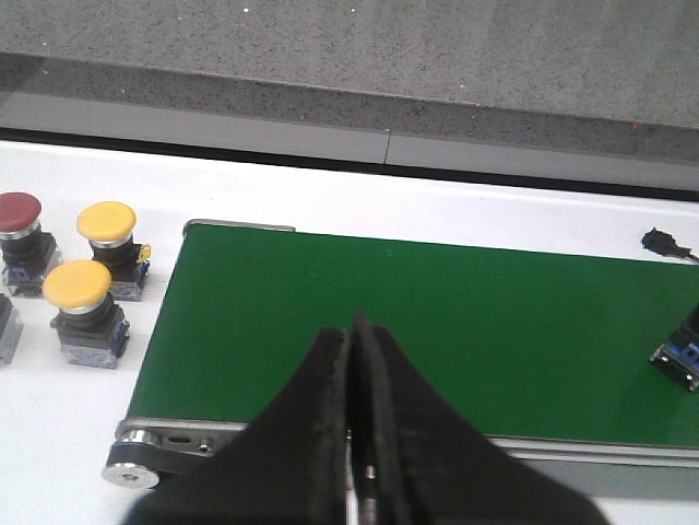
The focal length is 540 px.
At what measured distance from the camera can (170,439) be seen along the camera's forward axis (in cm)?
28.6

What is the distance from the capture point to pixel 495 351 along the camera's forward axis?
0.341 metres

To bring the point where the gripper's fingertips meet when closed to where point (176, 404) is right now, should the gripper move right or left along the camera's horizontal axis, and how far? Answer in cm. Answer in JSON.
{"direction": "left", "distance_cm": 9.3}

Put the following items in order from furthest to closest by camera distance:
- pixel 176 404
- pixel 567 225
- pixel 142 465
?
pixel 567 225 > pixel 176 404 > pixel 142 465

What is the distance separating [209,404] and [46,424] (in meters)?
0.127

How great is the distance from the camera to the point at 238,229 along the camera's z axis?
391 millimetres

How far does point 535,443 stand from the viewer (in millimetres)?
303

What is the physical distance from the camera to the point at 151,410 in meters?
0.287

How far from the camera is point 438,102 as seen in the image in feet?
1.664

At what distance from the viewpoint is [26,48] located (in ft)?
1.584

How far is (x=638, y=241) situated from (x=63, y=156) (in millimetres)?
573

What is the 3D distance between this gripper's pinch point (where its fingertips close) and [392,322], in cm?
23.5

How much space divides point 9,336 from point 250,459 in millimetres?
374

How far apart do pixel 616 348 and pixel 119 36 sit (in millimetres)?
501

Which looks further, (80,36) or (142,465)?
(80,36)

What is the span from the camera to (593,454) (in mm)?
311

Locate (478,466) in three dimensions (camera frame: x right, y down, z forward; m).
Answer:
(0.015, 0.026, 0.062)

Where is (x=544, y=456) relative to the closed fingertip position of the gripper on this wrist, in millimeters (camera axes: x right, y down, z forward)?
(111, 90, 194)

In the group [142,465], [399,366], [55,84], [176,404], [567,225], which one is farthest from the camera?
[567,225]

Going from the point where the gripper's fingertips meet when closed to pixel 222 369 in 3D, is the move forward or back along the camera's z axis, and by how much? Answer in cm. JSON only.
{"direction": "forward", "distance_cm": 19.4}

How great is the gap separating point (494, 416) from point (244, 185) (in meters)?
0.330

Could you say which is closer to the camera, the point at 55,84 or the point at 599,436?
the point at 599,436

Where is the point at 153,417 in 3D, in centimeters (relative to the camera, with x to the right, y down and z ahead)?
(-10.3, 9.3, 28.5)

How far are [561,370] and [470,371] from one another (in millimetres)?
59

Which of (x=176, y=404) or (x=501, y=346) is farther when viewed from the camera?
(x=501, y=346)

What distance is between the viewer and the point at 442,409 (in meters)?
0.078

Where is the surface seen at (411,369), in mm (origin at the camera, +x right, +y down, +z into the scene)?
(10, 22, 92)
